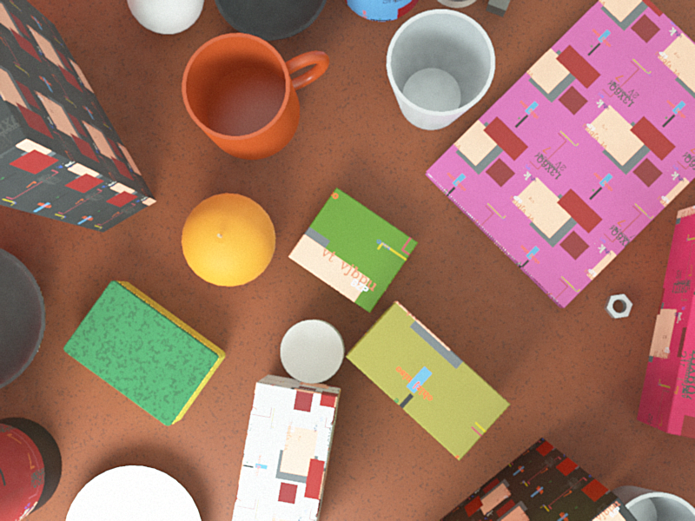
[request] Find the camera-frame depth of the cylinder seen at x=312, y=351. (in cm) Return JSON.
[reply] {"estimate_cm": 71.2}
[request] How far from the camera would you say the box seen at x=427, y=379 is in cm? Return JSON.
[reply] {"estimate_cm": 66.1}
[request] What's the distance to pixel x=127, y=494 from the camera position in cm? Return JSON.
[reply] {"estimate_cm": 73.5}
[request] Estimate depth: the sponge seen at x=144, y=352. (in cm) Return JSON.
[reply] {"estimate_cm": 70.7}
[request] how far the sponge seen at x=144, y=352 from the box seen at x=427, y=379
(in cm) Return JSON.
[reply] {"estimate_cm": 24.2}
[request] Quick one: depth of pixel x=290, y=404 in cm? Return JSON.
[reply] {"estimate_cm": 66.3}
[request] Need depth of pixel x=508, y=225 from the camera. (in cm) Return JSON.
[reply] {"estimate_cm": 72.4}
